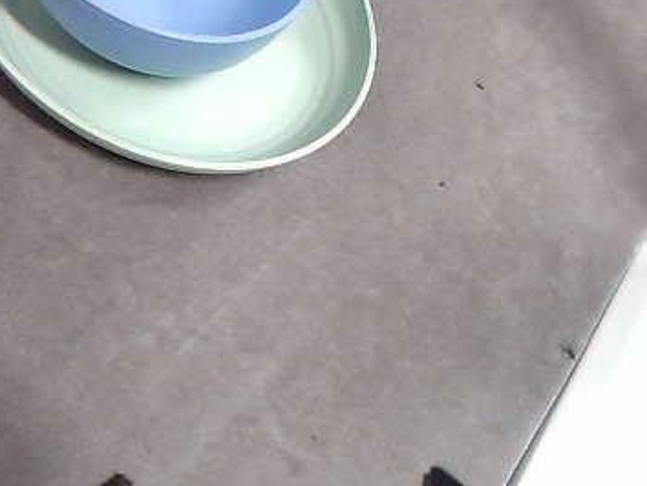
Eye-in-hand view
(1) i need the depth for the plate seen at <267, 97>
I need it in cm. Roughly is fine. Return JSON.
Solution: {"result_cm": 41}
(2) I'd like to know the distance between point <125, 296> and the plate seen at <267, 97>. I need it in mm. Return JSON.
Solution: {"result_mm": 133}
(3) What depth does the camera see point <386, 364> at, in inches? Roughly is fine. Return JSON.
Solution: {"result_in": 15}
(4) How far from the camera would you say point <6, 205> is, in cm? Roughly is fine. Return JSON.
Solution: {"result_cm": 33}
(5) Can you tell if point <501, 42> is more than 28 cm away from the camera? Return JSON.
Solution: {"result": true}
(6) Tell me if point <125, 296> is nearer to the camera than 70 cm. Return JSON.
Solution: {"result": true}
